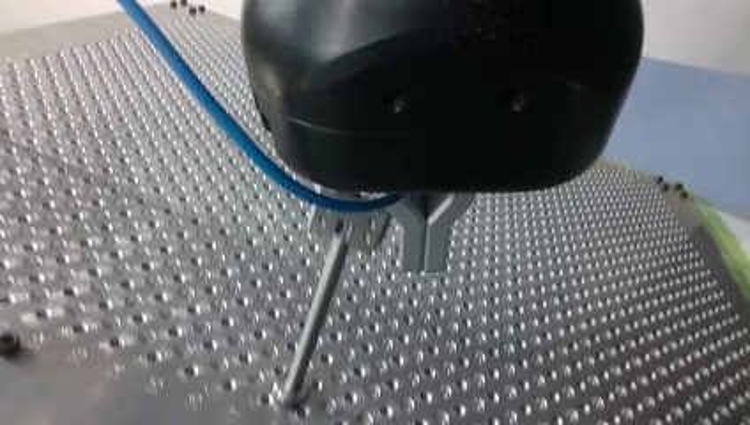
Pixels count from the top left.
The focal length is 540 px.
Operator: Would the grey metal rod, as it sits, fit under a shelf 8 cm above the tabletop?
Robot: No
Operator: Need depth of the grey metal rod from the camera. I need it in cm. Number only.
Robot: 22.3
